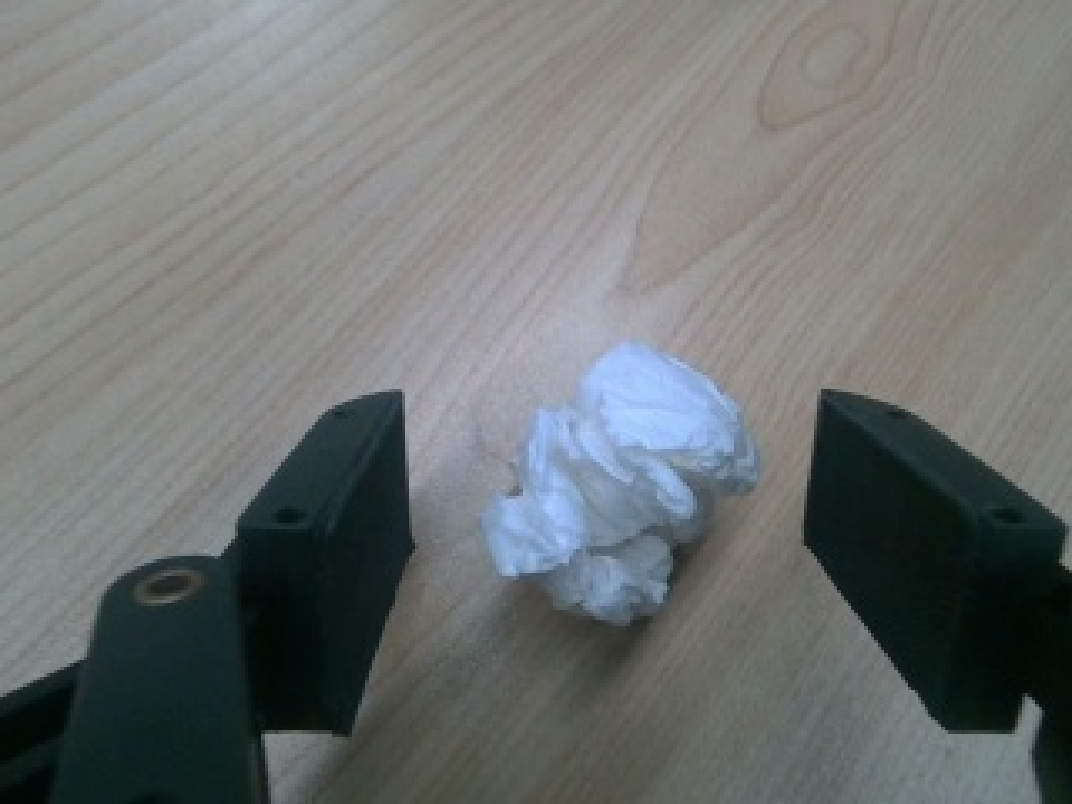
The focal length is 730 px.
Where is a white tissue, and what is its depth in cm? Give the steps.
Location: (634, 457)
Edge pixels: (540, 585), (702, 376)
Apparent size = √((702 - 540)² + (585 - 376)²) = 264 px
True size ≈ 3.3 cm
Depth = focal length · true size / apparent size = 730 · 3.3 / 264 = 9.1 cm
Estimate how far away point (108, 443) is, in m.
0.119
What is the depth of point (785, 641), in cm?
11.8
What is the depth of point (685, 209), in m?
0.150
